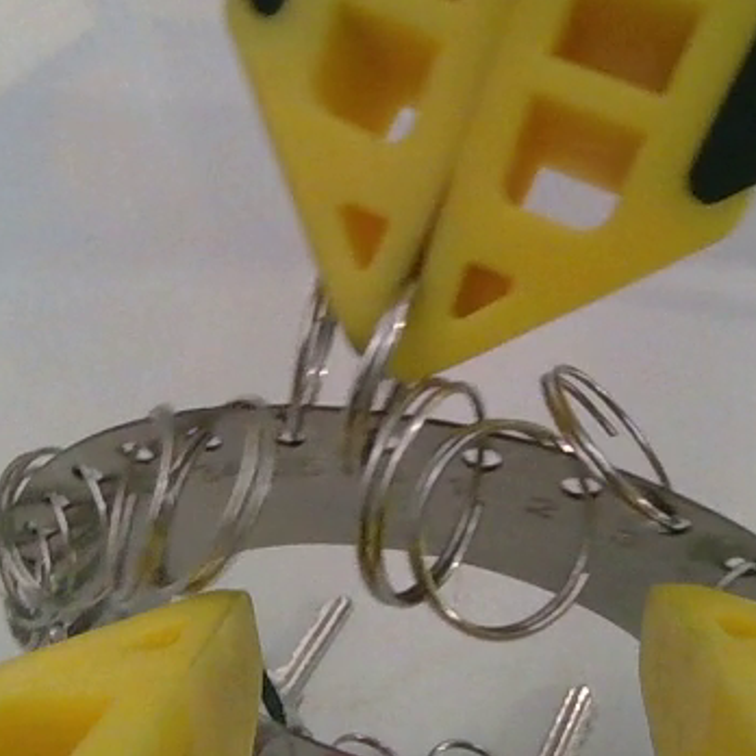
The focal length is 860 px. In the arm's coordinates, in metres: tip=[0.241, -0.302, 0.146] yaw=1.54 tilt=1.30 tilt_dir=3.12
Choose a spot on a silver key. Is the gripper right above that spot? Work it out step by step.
Silver key: pixel (290, 676)
Where the gripper would land: below the picture
Offset right in the picture ≈ -0.047 m
Offset up in the picture ≈ 0.057 m
Picture right, in the arm's axes = (cos(yaw), sin(yaw)) = (cos(1.54), sin(1.54)) = (0.031, 1.000)
Picture up, in the arm's axes = (-sin(yaw), cos(yaw)) = (-1.000, 0.031)
Move = offset right * picture right + offset up * picture up = -0.047 * (0.031, 1.000) + 0.057 * (-1.000, 0.031) = (-0.058, -0.045) m
Target = tip + move = (0.241, -0.302) + (-0.058, -0.045) = (0.183, -0.347) m
Distance to move = sqrt((-0.058)^2 + (-0.045)^2) = 0.073 m
Lined up (within 0.02 m)? 0.073 >= 0.02, so no
